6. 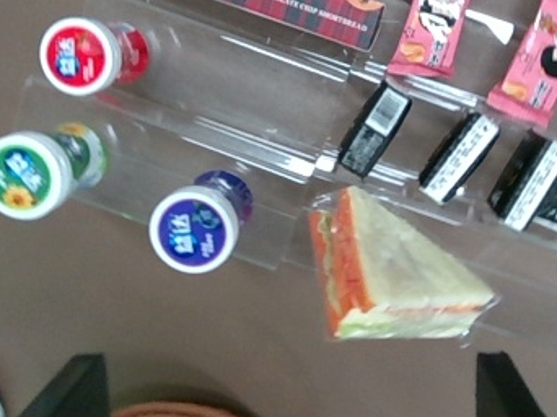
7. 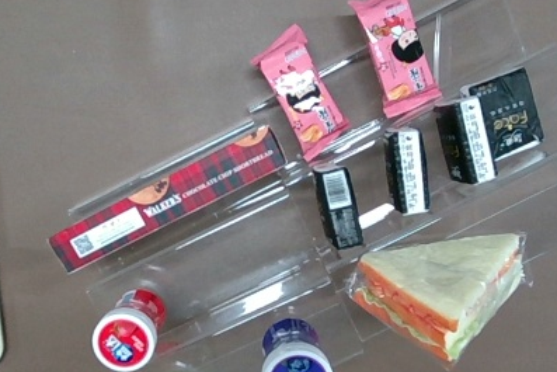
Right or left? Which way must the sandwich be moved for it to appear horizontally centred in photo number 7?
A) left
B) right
A)
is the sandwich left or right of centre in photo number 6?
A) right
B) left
A)
